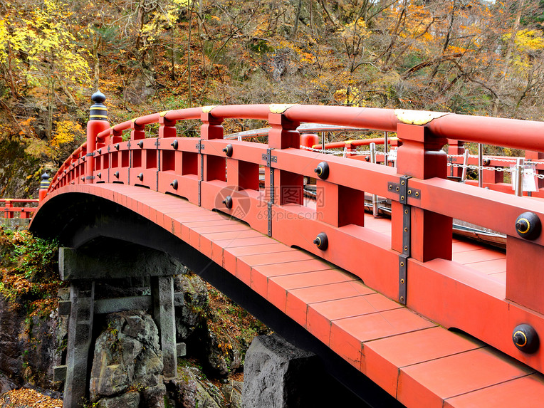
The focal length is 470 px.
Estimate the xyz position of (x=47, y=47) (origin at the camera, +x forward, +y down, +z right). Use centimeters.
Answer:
(1554, -522, -748)

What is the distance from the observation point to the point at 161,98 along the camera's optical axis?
1995cm

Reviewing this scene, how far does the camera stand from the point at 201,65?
21.3 meters

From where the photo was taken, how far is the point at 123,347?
34.1 feet

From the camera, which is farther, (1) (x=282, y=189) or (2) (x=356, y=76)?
(2) (x=356, y=76)

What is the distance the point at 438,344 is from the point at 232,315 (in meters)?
13.9

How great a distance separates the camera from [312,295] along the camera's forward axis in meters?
2.70

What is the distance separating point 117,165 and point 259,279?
19.1 ft

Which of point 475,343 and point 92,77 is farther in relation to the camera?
point 92,77

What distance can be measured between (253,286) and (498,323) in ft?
5.24

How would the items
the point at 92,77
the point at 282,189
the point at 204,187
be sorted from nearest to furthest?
1. the point at 282,189
2. the point at 204,187
3. the point at 92,77

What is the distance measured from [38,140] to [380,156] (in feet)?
43.4

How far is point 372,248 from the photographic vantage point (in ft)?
9.02

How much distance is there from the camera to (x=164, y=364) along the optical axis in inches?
431

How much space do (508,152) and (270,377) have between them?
16899mm

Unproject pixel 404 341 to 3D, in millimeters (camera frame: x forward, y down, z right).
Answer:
(2183, 640, 619)

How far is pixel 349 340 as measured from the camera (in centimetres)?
223

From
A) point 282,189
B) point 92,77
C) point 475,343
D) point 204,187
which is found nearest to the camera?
point 475,343

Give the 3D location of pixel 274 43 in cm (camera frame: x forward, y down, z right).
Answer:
(2033, -696, 11)

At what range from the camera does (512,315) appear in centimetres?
195

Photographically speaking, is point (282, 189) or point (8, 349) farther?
point (8, 349)

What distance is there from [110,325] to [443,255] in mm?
9951

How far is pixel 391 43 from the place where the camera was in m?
17.0
